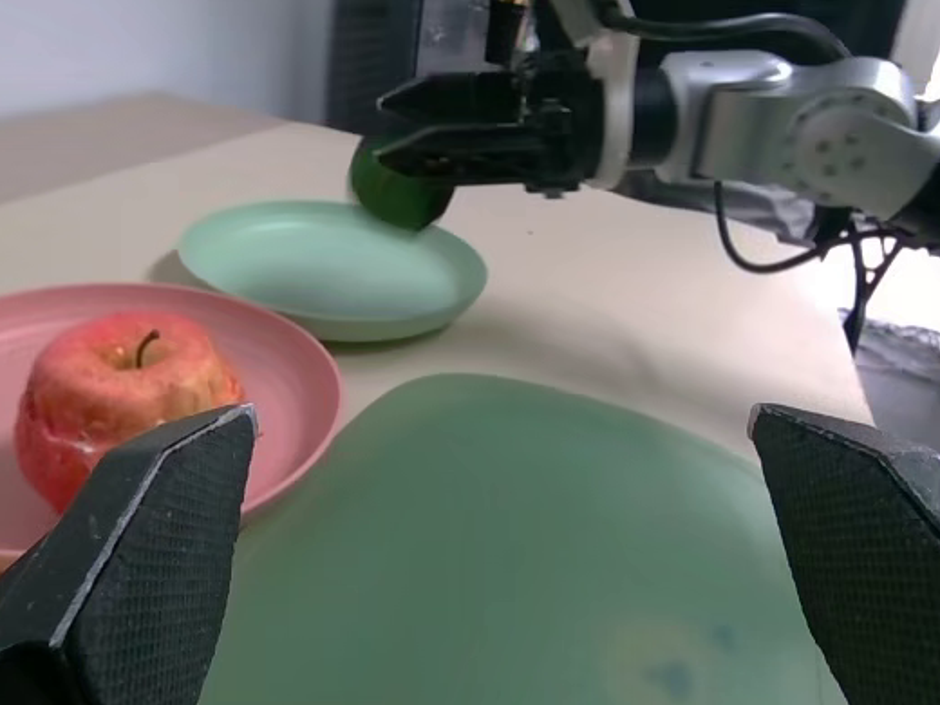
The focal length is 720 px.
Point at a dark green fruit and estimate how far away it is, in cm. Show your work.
Location: (398, 196)
Edge pixels: (350, 163), (437, 218)
Size in pixels = √((437 − 350)² + (218 − 163)²) = 103 px
Actual size ≈ 5.3 cm
Distance = focal length × actual size / size in pixels = 720 × 5.3 / 103 = 37.0 cm
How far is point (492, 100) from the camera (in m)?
0.348
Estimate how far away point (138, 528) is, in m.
0.067
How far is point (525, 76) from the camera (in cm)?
33.4
